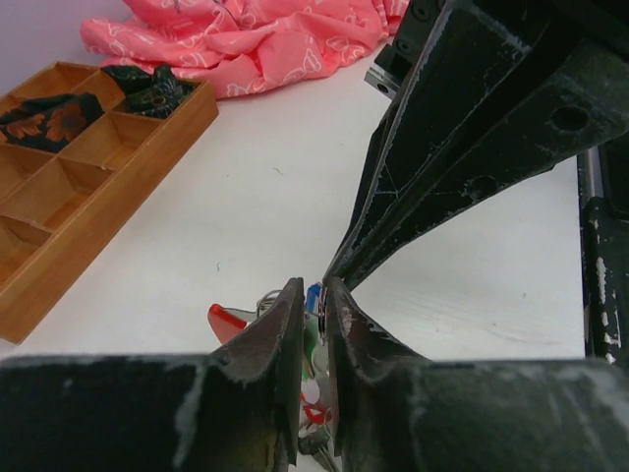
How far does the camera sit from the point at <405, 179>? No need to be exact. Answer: It's roughly 13 cm from the lens.
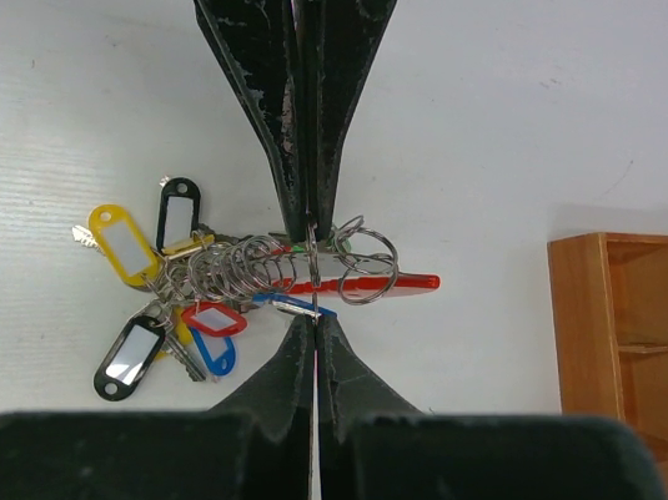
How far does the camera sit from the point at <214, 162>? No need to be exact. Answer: It's roughly 29 cm from the lens.
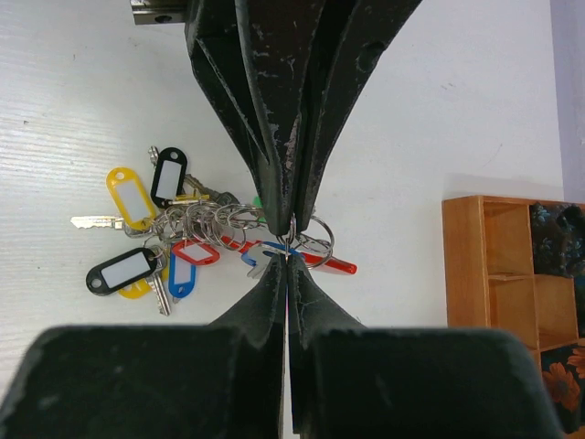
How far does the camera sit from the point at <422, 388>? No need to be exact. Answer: It's roughly 3 cm from the lens.
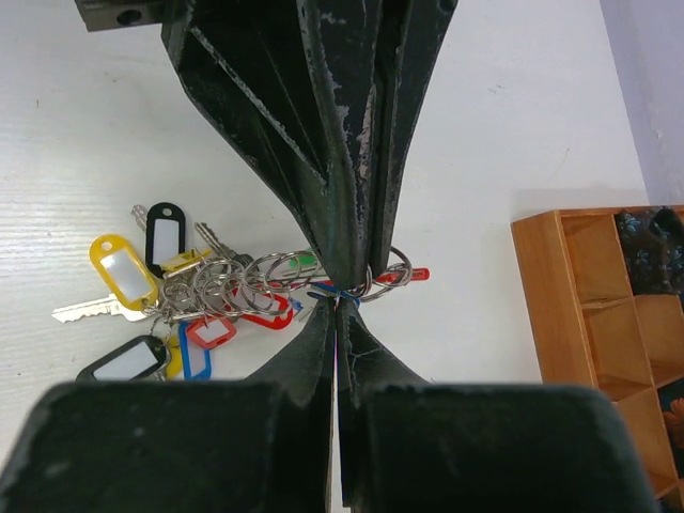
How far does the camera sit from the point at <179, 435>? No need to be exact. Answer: It's roughly 3 cm from the lens.
